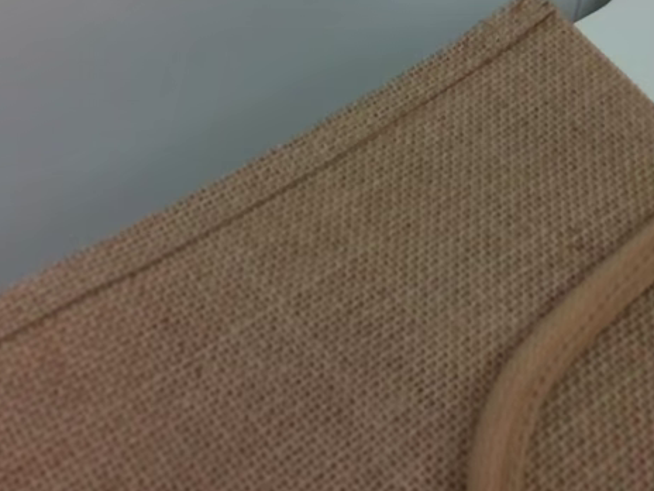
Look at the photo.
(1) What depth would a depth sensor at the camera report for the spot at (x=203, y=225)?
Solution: 25.9 centimeters.
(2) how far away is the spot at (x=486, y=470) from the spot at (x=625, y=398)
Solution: 4.5 centimeters.
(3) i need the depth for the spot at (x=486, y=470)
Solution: 21.4 centimeters.
